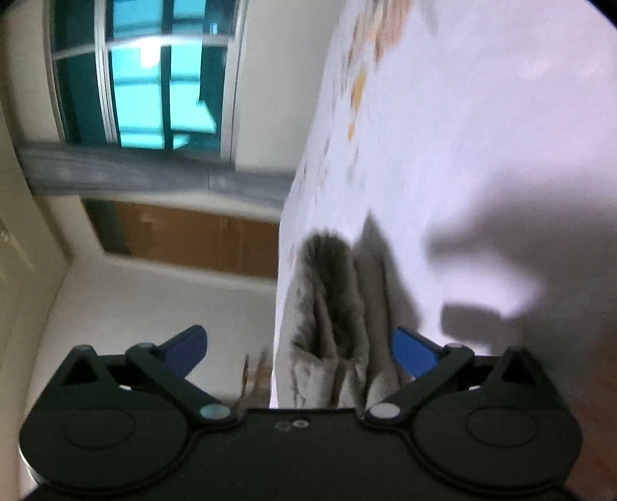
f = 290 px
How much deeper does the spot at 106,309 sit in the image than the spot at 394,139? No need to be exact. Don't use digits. two hundred four centimetres
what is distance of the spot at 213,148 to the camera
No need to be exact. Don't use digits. one hundred eighty-two centimetres
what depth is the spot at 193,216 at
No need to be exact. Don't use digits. two hundred twenty centimetres
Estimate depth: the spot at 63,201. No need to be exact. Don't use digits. one hundred ninety-two centimetres
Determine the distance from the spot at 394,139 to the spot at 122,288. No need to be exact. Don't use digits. two hundred ninety-six centimetres
